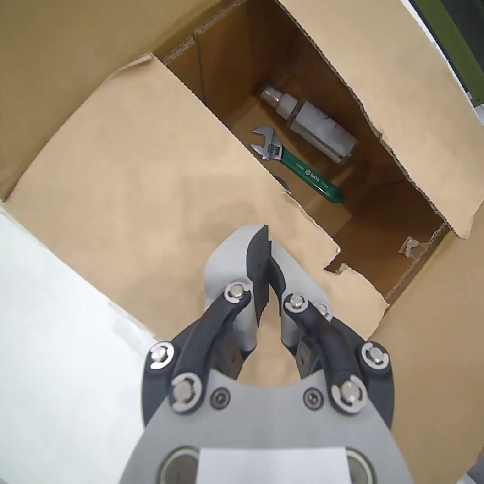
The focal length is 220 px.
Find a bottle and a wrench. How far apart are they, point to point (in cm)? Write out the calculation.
Bottle: at (306, 120), depth ≈ 27.0 cm
Wrench: at (272, 150), depth ≈ 29.3 cm
Offset across the image ≈ 5.2 cm
Depth offset = 29.3 - 27.0 = 2.3 cm
Distance = √(offset across the image² + depth offset²) = √(5.2² + 2.3²) = 5.7 cm
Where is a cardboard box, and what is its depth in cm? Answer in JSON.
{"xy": [131, 180], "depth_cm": 12.3}
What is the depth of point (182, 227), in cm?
13.1
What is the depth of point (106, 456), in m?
0.275
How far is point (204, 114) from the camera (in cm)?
13.0
